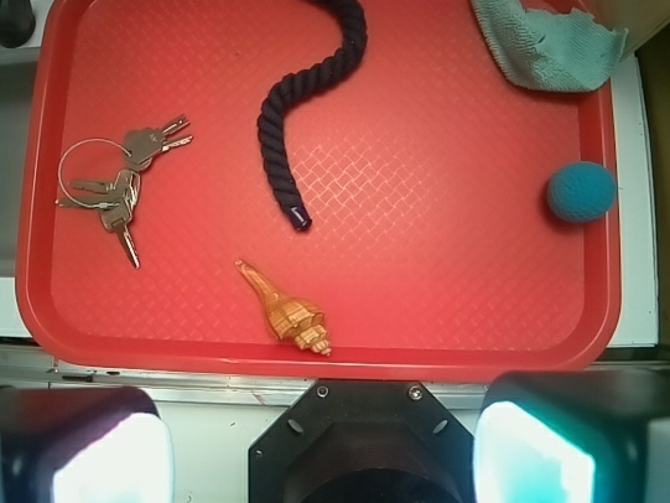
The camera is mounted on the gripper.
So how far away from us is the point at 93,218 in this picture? It's roughly 11.1 inches from the lens.
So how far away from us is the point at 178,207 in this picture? It's roughly 11.2 inches from the lens.
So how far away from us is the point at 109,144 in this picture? It's roughly 11.3 inches from the lens.
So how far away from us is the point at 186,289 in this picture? It's roughly 11.0 inches from the lens.
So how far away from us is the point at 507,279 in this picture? It's roughly 11.5 inches from the lens.
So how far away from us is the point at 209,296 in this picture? It's roughly 11.0 inches from the lens.
